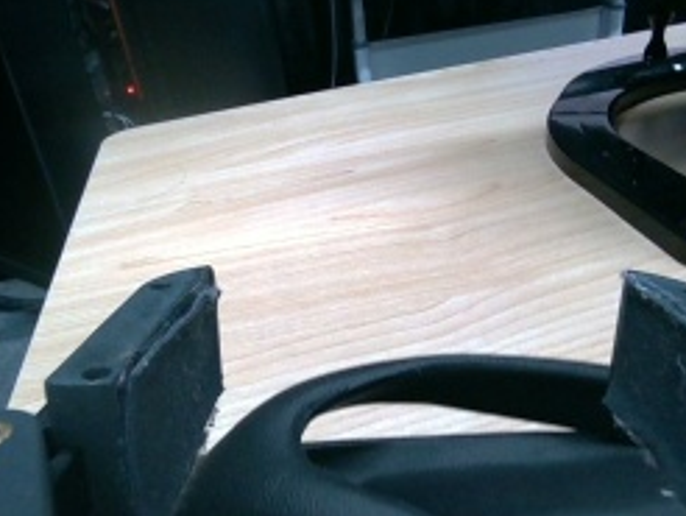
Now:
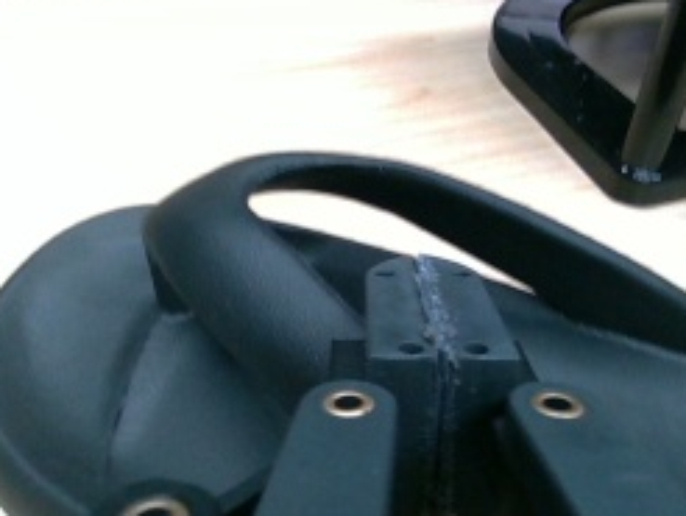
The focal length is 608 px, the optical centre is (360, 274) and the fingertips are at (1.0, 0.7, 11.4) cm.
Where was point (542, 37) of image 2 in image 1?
[595, 130]
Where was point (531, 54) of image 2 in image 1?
[587, 145]
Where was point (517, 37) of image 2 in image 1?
[572, 132]
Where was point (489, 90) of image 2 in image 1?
[553, 179]
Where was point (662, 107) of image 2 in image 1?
out of view
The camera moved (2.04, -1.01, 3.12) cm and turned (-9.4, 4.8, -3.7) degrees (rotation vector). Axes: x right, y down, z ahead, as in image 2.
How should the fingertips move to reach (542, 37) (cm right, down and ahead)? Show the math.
Same point in image 1: (595, 130)
Lens distortion: small
With the camera's turn undone = (595, 130) rotated by (9.4, -4.8, 3.7) degrees = (561, 40)
Parallax in x = 561 - 542 = 19 px
Pixels from centre = 561 - 360 = 201 px
Depth = (focal length * move right - pixels from centre * move ahead) / parallax = (608 * 2.04 - 201 * 3.12) / 19 = (1240.32 - 627.12) / 19 = 613.2 / 19 = 32.3 cm
Right of the camera = (x - centre x) * depth / focal length = (542 - 360) * 32.3 / 608 = 9.7 cm
Down from the camera = (y - centre y) * depth / focal length = (37 - 274) * 32.3 / 608 = -12.6 cm
Offset = (right, down, depth) - fingertips = (9.7, -12.6, 32.3) - (1.0, 0.7, 11.4) = (8.7, -13.3, 20.9) cm
Between the fingers? no
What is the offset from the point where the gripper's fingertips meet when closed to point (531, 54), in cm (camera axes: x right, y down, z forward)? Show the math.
Same point in image 1: (587, 145)
Lens distortion: small
With the camera's turn undone = (587, 145) rotated by (9.4, -4.8, 3.7) degrees = (551, 55)
Parallax in x = 551 - 531 = 20 px
Pixels from centre = 551 - 360 = 191 px
Depth = (focal length * move right - pixels from centre * move ahead) / parallax = (608 * 2.04 - 191 * 3.12) / 20 = (1240.32 - 595.92) / 20 = 644.4 / 20 = 32.2 cm
Right of the camera = (x - centre x) * depth / focal length = (531 - 360) * 32.2 / 608 = 9.1 cm
Down from the camera = (y - centre y) * depth / focal length = (54 - 274) * 32.2 / 608 = -11.7 cm
Offset = (right, down, depth) - fingertips = (9.1, -11.7, 32.2) - (1.0, 0.7, 11.4) = (8.1, -12.4, 20.8) cm
Between the fingers? no
